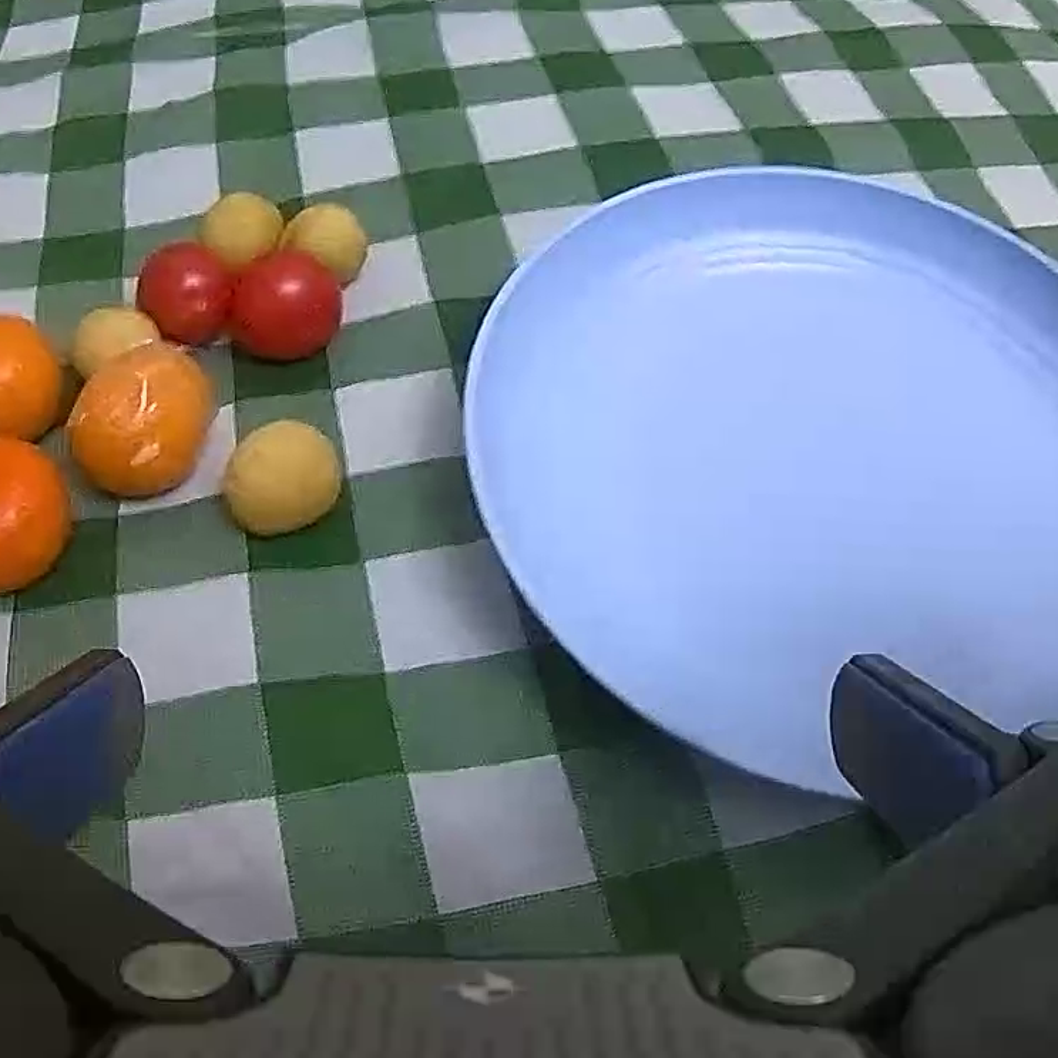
- the small yellow fruit located at <281, 480> broader than 70 mm
Reply YES or NO.
- NO
- Could you estimate how far the small yellow fruit located at <281, 480> is from the camera in mm?
- approx. 253 mm
- What depth would a depth sensor at the camera report for the blue plate in mm?
- approx. 285 mm
